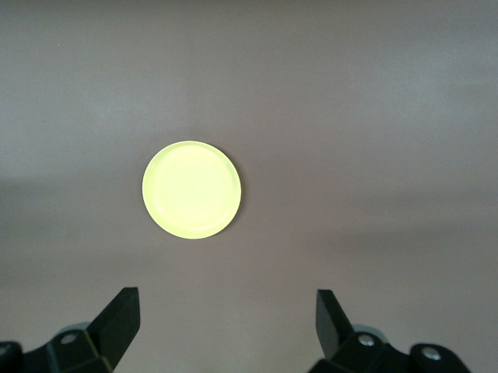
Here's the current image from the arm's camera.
Q: lateral delta fingertips to the yellow plate seen at x=191, y=186
A: left by 9.7 centimetres
Q: would 91 centimetres of forward travel leave the gripper short of the yellow plate seen at x=191, y=186
A: nope
Q: Looking at the wrist camera feed, what's the up/down separation between the yellow plate seen at x=191, y=186 and the gripper's pointing line?
A: up by 1.6 centimetres
